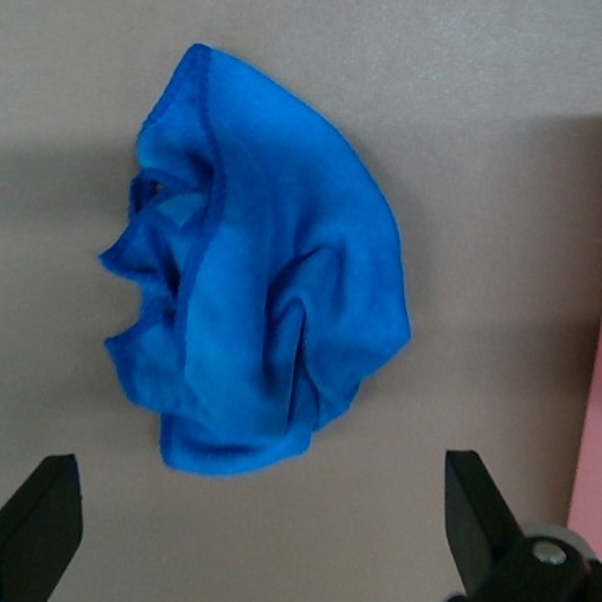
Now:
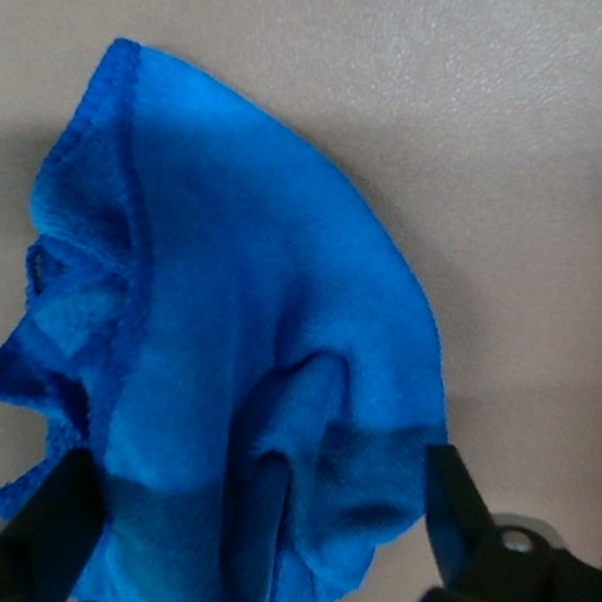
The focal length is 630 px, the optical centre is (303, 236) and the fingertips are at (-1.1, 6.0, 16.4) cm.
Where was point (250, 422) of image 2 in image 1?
[278, 288]
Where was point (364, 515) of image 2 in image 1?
[351, 355]
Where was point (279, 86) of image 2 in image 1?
[297, 75]
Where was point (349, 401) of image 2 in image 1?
[341, 277]
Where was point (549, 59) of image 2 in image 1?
[472, 57]
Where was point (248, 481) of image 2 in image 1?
[278, 318]
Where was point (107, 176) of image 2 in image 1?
[190, 130]
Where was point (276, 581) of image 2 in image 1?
[294, 388]
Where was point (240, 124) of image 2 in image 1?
[272, 99]
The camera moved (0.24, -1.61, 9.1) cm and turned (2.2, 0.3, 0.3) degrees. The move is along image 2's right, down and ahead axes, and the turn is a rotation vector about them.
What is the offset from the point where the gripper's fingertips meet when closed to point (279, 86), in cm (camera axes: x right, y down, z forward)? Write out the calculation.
Match in image 1: (297, 75)
Lens distortion: small, but the point shifts too little to triangulate reliably
Estimated depth ≈ 16.3 cm
Right of the camera = (x - centre x) * depth / focal length = (279 - 303) * 16.3 / 630 = -0.6 cm
Down from the camera = (y - centre y) * depth / focal length = (86 - 236) * 16.3 / 630 = -3.9 cm
From the fingertips = (right, down, depth) - fingertips = (-0.6, -3.9, 16.3) - (-1.1, 6.0, 16.4) = (0.5, -9.9, -0.1) cm
If I closed now, would that point be between the fingertips? no
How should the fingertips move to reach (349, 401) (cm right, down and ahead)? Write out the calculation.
Match in image 1: (341, 277)
Lens distortion: small
Without the rotation = (341, 277) rotated by (-2.2, -0.3, -0.3) degrees = (338, 301)
Shift in y = 301 - 401 = -100 px
Pixels from centre = 301 - 236 = 65 px
Depth = (focal length * move down - pixels from centre * move ahead) / shift = (630 * (-1.61) - 65 * 9.1) / (-100) = (-1014.3 - 591.5) / (-100) = -1605.8 / (-100) = 16.1 cm
Right of the camera = (x - centre x) * depth / focal length = (349 - 303) * 16.1 / 630 = 1.2 cm
Down from the camera = (y - centre y) * depth / focal length = (401 - 236) * 16.1 / 630 = 4.2 cm
From the fingertips = (right, down, depth) - fingertips = (1.2, 4.2, 16.1) - (-1.1, 6.0, 16.4) = (2.3, -1.8, -0.3) cm
If I closed now, would that point be between the fingertips? maybe
